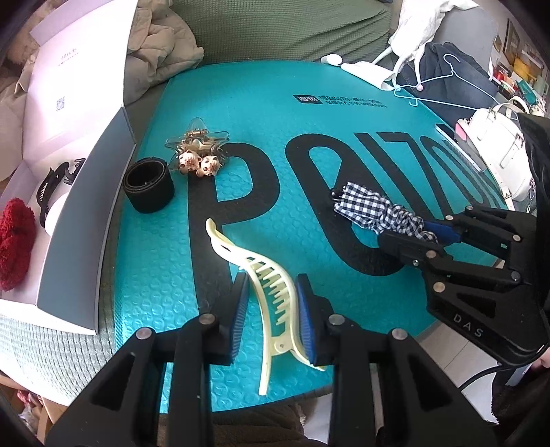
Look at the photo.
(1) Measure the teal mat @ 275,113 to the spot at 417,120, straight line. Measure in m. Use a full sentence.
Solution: In the real scene, the teal mat @ 275,113 and the spot at 417,120 are separated by 0.30 m, point to point.
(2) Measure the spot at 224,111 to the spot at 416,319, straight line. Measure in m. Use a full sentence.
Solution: In the real scene, the spot at 224,111 and the spot at 416,319 are separated by 0.31 m, point to point.
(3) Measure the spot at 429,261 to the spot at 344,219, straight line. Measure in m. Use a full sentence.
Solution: In the real scene, the spot at 429,261 and the spot at 344,219 are separated by 0.08 m, point to point.
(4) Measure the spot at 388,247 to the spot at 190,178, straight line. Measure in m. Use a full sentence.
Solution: In the real scene, the spot at 388,247 and the spot at 190,178 are separated by 0.18 m, point to point.
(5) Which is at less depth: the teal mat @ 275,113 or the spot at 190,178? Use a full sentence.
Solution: Of the teal mat @ 275,113 and the spot at 190,178, the camera is closer to the spot at 190,178.
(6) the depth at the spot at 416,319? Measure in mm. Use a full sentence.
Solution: The range from the camera to the spot at 416,319 is 115 mm.
